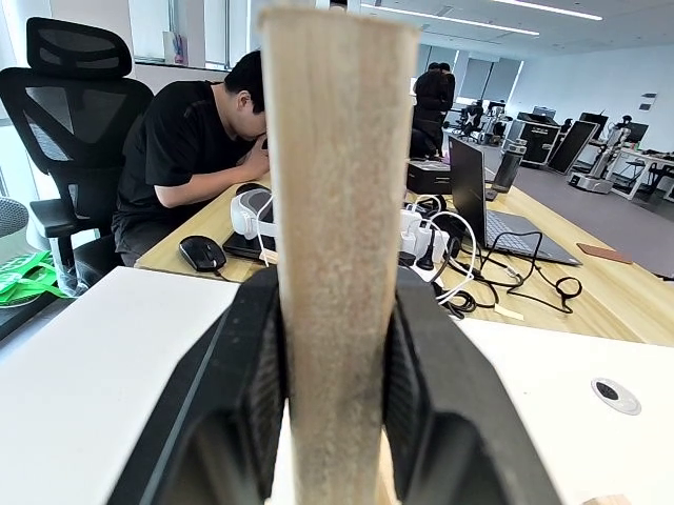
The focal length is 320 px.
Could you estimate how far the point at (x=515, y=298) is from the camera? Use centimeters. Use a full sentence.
Along the camera's viewing axis, the point at (x=515, y=298) is 63.2 cm out.
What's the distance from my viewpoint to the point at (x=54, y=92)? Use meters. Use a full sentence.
The camera sees the point at (x=54, y=92) at a depth of 1.004 m.
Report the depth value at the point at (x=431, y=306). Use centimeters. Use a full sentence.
The distance between the lens and the point at (x=431, y=306) is 7.0 cm.
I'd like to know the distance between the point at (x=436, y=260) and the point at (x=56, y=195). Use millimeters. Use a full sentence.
Going straight from the point at (x=436, y=260) to the point at (x=56, y=195) covers 1238 mm.
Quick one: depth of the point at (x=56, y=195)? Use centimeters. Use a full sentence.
The camera is separated from the point at (x=56, y=195) by 107.1 cm.
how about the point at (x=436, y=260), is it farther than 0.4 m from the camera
Yes
